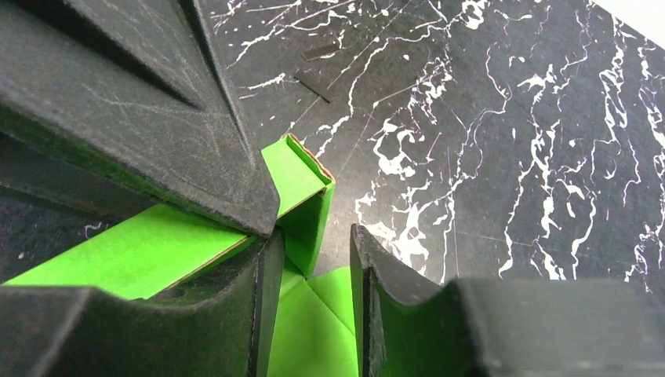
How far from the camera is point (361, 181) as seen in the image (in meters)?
0.204

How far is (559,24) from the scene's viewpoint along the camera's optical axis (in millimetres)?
358

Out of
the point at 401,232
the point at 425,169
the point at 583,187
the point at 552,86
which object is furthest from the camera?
the point at 552,86

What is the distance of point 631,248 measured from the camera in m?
0.246

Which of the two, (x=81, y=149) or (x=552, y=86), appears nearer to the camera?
(x=81, y=149)

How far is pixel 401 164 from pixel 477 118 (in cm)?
8.6

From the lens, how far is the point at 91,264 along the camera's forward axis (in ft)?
0.266

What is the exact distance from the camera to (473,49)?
0.294m

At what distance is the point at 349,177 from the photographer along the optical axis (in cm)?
20.3

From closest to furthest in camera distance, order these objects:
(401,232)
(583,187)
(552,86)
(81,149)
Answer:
(81,149)
(401,232)
(583,187)
(552,86)

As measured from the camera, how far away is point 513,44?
316mm

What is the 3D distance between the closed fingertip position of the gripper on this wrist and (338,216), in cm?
4.2

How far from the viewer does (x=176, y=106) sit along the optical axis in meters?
0.077

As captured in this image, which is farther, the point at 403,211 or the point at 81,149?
the point at 403,211

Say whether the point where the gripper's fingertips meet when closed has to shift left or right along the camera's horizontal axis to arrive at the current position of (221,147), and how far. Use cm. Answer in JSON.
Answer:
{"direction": "left", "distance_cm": 2.1}

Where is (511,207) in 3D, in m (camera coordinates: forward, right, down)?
(0.229, 0.121, 0.011)

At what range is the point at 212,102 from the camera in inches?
3.36

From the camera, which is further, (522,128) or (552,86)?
(552,86)

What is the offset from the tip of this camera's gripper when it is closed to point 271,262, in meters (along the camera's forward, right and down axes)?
(-0.026, -0.014, 0.008)

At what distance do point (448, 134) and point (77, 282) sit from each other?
22.4 cm

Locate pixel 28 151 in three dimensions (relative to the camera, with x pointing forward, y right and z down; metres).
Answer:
(0.106, -0.096, -0.013)

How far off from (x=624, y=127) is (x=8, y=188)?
426 mm

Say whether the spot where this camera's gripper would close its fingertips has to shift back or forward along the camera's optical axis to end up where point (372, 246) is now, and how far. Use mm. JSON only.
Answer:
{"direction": "back", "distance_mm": 36}

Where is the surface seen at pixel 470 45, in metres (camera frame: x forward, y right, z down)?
(0.295, 0.120, -0.127)

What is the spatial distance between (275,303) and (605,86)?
381 mm

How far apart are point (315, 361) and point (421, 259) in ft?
0.262
